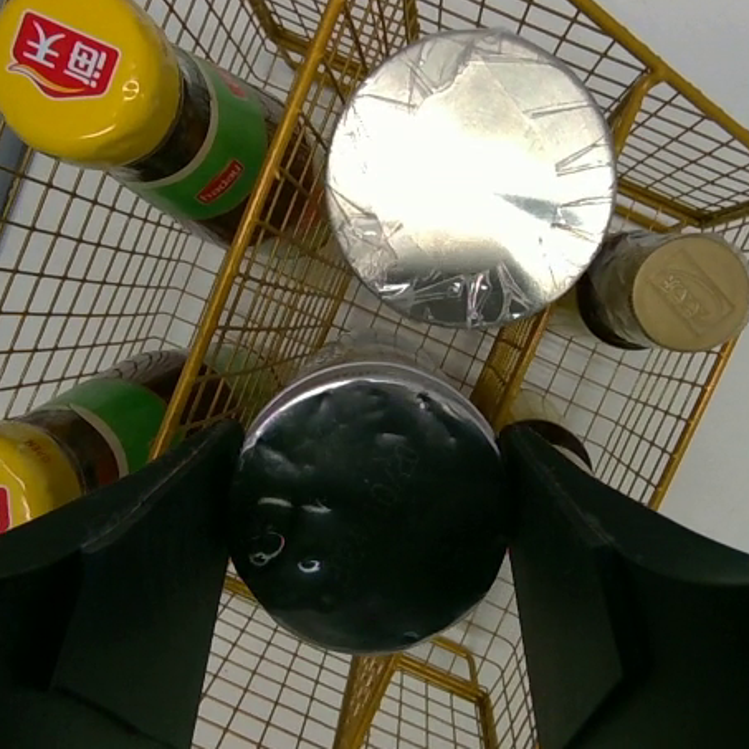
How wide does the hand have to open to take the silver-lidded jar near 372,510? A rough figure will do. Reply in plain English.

Probably around 6 cm.

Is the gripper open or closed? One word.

Open

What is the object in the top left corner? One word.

Bottle

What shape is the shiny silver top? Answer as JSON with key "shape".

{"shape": "round"}

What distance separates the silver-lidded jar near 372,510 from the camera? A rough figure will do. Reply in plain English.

It's about 12 cm away.

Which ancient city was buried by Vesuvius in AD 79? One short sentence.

Pompeii was buried by the eruption of Vesuvius.

